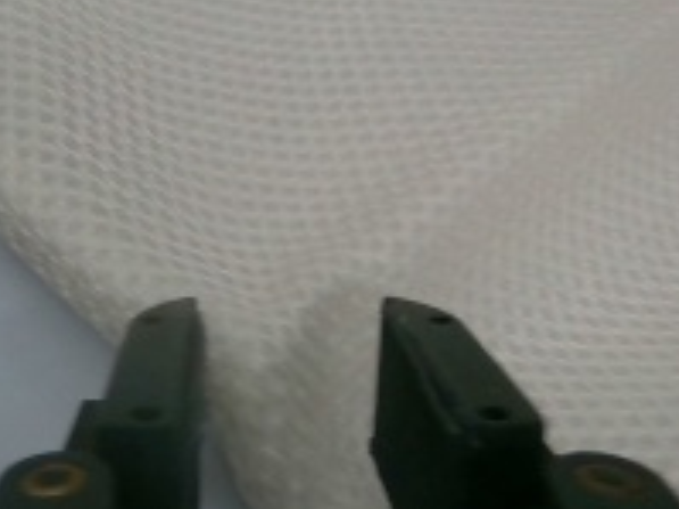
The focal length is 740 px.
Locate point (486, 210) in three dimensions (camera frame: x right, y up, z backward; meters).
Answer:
(0.029, 0.009, -0.159)

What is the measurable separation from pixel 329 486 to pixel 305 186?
6.2cm

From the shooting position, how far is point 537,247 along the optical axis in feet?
0.515

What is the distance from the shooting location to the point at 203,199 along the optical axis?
0.133 meters

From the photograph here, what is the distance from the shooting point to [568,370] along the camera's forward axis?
0.454 feet

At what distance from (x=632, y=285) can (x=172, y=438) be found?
4.60 inches

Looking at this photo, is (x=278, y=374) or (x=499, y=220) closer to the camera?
(x=278, y=374)

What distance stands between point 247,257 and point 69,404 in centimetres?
3.9

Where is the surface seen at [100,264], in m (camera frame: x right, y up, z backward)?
(-0.038, -0.001, -0.113)

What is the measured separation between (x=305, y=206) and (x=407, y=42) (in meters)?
0.058

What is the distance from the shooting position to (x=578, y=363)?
0.141m

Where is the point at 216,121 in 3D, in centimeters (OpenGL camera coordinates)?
(-2.5, 2.6, -14.6)

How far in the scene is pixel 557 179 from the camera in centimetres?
17.3

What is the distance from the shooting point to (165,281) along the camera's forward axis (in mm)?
117

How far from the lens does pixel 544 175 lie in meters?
0.172

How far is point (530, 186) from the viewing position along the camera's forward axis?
16.9 centimetres

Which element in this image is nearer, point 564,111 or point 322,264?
point 322,264

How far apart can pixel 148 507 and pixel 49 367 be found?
0.052 m

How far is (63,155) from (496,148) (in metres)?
0.094

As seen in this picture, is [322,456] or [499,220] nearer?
[322,456]

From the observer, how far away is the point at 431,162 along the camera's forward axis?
162mm
